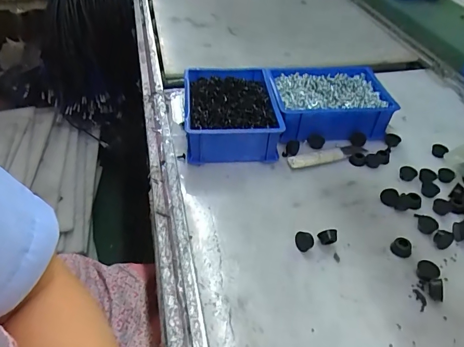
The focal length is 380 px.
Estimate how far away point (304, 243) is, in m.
0.460
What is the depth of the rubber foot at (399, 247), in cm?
47.6
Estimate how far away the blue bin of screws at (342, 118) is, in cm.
67.5
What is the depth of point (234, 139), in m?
0.599
